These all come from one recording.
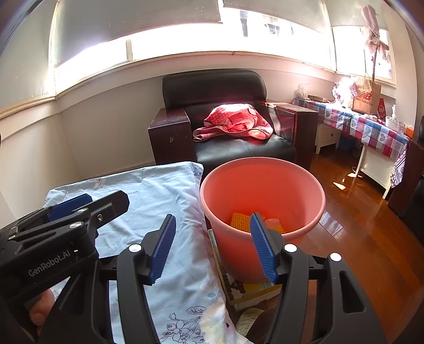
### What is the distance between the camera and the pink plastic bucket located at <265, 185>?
37.5 centimetres

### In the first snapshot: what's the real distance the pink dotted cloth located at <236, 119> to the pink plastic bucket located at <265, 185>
68.8 centimetres

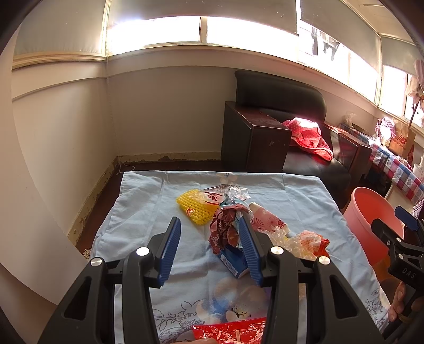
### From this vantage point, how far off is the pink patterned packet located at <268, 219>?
25.1 centimetres

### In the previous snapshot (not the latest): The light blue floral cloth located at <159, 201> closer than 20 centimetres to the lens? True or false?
false

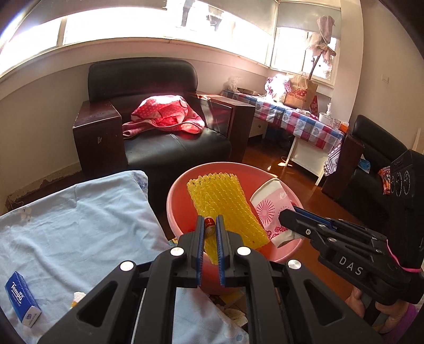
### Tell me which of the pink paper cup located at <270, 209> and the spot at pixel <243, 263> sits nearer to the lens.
the spot at pixel <243, 263>

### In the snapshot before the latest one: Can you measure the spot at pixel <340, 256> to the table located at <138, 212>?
40.5 centimetres

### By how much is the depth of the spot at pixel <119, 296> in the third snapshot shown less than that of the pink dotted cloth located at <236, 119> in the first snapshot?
91.4 centimetres

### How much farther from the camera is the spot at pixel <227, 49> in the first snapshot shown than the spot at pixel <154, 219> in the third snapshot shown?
83.4 centimetres

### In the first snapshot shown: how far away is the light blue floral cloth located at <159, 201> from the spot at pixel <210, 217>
14.9 centimetres

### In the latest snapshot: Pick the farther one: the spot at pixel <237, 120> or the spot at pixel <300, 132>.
the spot at pixel <300, 132>

